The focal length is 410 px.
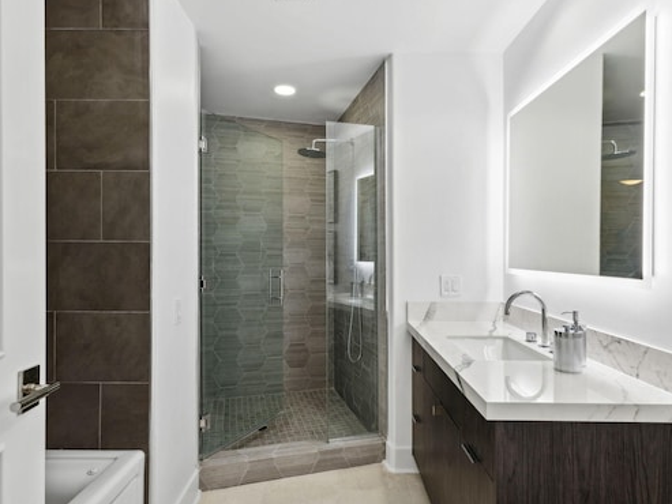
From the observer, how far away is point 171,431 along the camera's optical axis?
182 cm

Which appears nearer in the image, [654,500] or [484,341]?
[654,500]

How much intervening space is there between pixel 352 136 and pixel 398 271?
95 centimetres

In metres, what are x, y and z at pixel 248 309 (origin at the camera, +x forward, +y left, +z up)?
(3.00, 0.63, -0.42)

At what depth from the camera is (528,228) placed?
2.09 meters

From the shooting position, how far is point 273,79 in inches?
110

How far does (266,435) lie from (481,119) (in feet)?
7.86

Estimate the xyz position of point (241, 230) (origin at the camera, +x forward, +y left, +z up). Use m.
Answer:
(2.95, 0.67, 0.15)

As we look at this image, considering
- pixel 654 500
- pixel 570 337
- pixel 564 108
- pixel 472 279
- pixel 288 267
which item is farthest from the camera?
pixel 288 267

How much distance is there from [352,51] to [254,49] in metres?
0.57

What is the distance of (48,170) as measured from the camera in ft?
5.23

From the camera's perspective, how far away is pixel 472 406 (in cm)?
135

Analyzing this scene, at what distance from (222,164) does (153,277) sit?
1386mm

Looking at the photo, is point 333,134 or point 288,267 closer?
point 333,134

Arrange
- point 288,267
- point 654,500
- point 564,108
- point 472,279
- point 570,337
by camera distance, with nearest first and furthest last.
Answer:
1. point 654,500
2. point 570,337
3. point 564,108
4. point 472,279
5. point 288,267

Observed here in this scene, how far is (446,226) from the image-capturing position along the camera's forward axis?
2.42 metres

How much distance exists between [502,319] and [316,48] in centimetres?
187

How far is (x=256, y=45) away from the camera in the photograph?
2.36 metres

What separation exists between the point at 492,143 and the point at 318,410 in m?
2.24

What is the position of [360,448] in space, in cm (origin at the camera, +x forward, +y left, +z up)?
(248, -15, -118)

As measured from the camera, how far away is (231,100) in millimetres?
3201

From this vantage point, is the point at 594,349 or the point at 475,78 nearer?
the point at 594,349

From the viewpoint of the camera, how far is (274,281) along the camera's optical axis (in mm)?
3136
